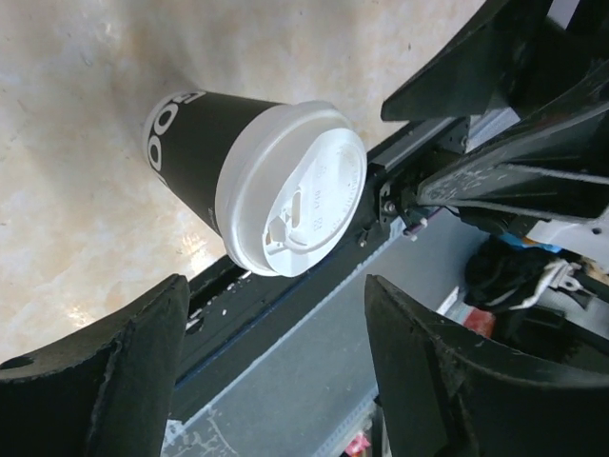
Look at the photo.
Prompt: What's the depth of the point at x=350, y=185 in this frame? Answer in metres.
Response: ~0.218 metres

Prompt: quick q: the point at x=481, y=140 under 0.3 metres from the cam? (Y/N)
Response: N

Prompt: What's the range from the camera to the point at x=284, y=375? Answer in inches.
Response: ~19.6 inches

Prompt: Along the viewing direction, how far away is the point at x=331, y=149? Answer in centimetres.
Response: ~18.9 centimetres

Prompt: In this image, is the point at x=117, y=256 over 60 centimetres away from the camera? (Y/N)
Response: N

